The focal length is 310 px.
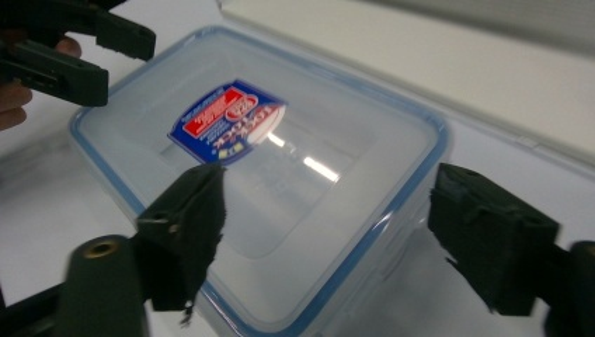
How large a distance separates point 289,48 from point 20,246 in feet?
0.912

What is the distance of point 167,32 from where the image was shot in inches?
14.82

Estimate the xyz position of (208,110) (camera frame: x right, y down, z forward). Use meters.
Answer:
(-0.047, -0.031, 0.163)

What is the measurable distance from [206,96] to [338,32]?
16.8 cm

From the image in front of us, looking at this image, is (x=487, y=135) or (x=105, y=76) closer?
(x=105, y=76)

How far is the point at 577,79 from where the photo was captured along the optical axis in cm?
20.1

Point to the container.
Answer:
[281,190]

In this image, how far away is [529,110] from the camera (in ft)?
0.640

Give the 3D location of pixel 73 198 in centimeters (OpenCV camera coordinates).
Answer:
(-18.0, 2.5, 24.3)

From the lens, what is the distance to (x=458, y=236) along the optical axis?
86 millimetres

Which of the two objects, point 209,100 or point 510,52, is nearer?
point 209,100

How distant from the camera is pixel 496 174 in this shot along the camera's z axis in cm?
18.8

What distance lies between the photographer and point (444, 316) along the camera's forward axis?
15.1 centimetres

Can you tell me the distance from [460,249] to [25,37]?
0.902ft

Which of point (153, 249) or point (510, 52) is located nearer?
point (153, 249)

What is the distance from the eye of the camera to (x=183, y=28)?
375 millimetres

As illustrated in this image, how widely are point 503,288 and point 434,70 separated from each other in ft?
0.651

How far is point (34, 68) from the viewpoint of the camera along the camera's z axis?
15.3 centimetres
